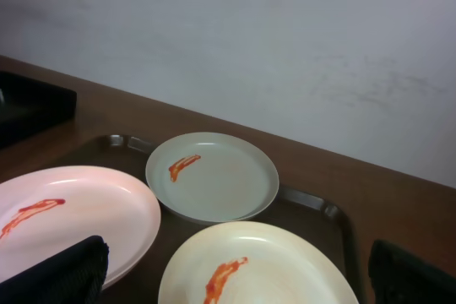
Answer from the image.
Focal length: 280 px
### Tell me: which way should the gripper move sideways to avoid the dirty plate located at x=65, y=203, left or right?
Right.

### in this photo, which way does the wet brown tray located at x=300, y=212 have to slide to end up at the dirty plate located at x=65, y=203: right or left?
Left.

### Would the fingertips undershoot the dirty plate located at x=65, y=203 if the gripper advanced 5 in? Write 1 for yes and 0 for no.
1

